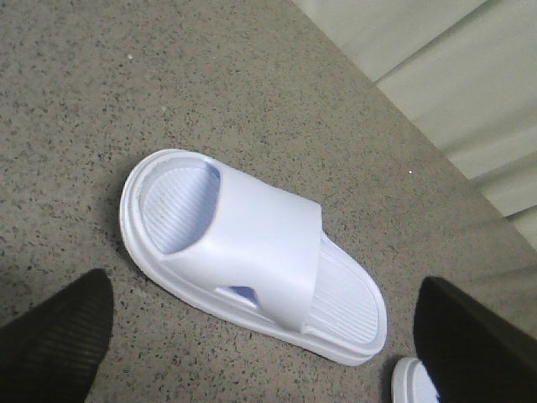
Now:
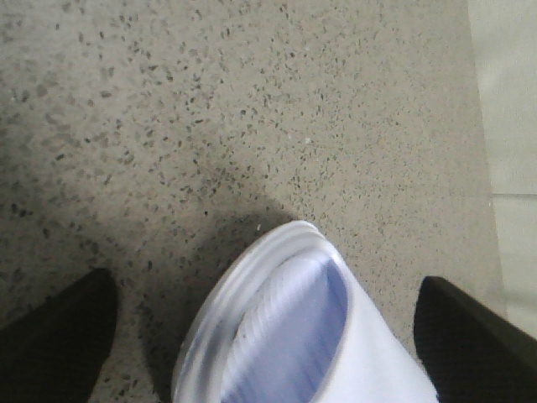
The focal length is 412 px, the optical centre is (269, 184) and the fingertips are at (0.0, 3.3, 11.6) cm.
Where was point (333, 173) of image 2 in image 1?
[197, 120]
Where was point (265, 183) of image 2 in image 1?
[145, 143]
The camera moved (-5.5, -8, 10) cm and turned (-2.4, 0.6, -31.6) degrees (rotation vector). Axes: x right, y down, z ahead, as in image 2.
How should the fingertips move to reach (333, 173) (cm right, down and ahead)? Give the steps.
Same point in image 1: (197, 120)
Lens distortion: small
Corrected for the turn = (197, 120) rotated by (2.4, -0.6, 31.6) degrees = (241, 73)
Shift in y = 73 - 173 = -100 px
Pixels from centre = 73 - 184 = -111 px
Depth = (focal length * move down - pixels from centre * move ahead) / shift = (412 * (-8) - (-111) * 10) / (-100) = (-3296 - (-1110)) / (-100) = -2186 / (-100) = 21.9 cm
Right of the camera = (x - centre x) * depth / focal length = (333 - 269) * 21.9 / 412 = 3.4 cm
Down from the camera = (y - centre y) * depth / focal length = (173 - 184) * 21.9 / 412 = -0.6 cm
From the fingertips = (right, down, depth) - fingertips = (3.4, -0.6, 21.9) - (0.0, 3.3, 11.6) = (3.4, -3.9, 10.3) cm
Between the fingers? no
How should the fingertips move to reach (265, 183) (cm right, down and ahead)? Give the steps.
Same point in image 1: (145, 143)
Lens distortion: small
Corrected for the turn = (145, 143) rotated by (2.4, -0.6, 31.6) degrees = (184, 65)
Shift in y = 65 - 183 = -118 px
Pixels from centre = 65 - 184 = -119 px
Depth = (focal length * move down - pixels from centre * move ahead) / shift = (412 * (-8) - (-119) * 10) / (-118) = (-3296 - (-1190)) / (-118) = -2106 / (-118) = 17.8 cm
Right of the camera = (x - centre x) * depth / focal length = (265 - 269) * 17.8 / 412 = -0.2 cm
Down from the camera = (y - centre y) * depth / focal length = (183 - 184) * 17.8 / 412 = 0.0 cm
From the fingertips = (right, down, depth) - fingertips = (-0.2, 0.0, 17.8) - (0.0, 3.3, 11.6) = (-0.2, -3.3, 6.2) cm
Between the fingers? no
